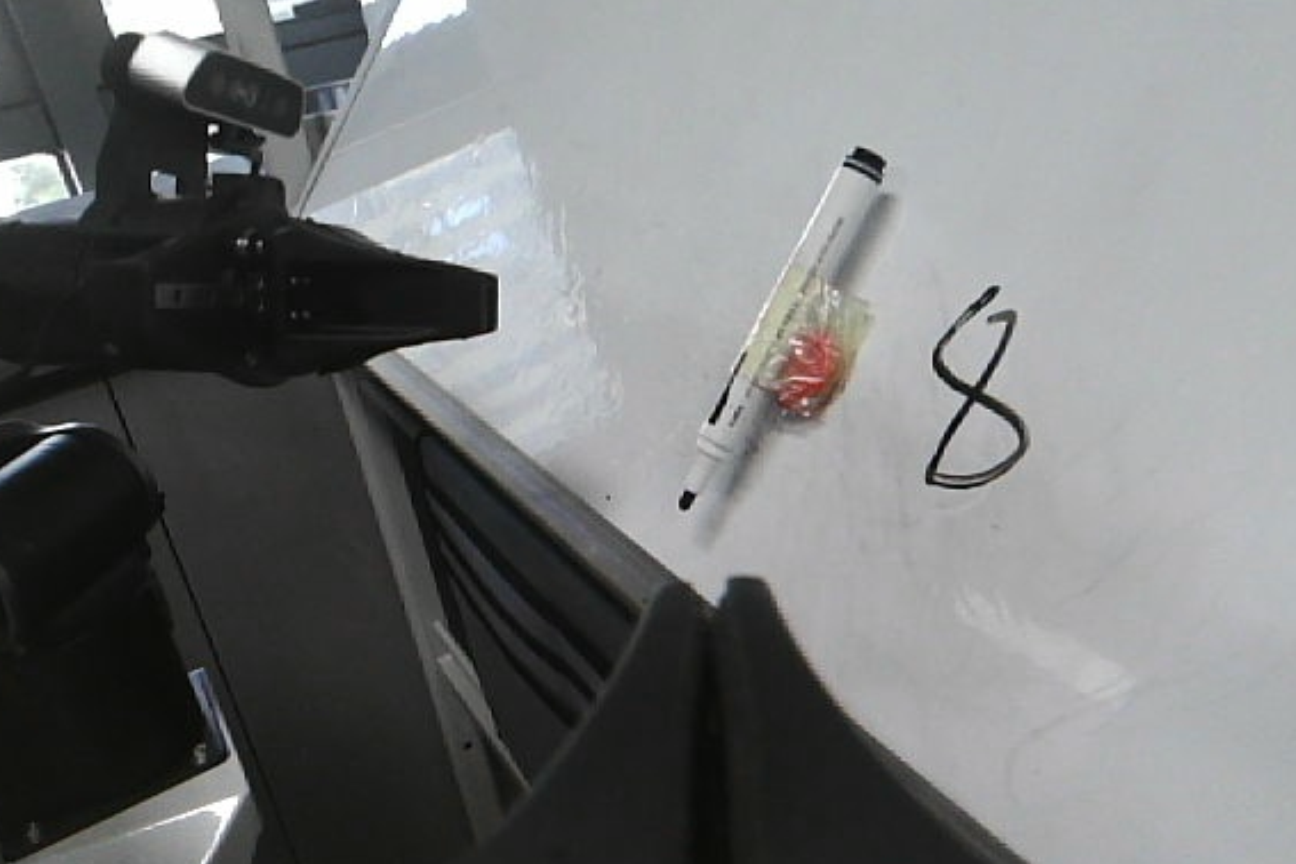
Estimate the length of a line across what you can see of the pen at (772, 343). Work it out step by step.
Physical size ~ 14.8 cm
Opposite edges: (688, 507), (871, 152)
Size in pixels = sqrt((871 - 688)**2 + (507 - 152)**2) = 399 px
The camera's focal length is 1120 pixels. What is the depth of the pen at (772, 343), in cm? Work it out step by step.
Depth = focal length * physical size / size in pixels = 1120 * 14.8 / 399 = 41.5 cm
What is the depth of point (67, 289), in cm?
41.1
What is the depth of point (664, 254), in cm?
50.1
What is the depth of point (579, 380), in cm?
52.3
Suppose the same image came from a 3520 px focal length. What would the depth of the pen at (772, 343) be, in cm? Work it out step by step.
Depth = focal length * physical size / size in pixels = 3520 * 14.8 / 399 = 130.6 cm
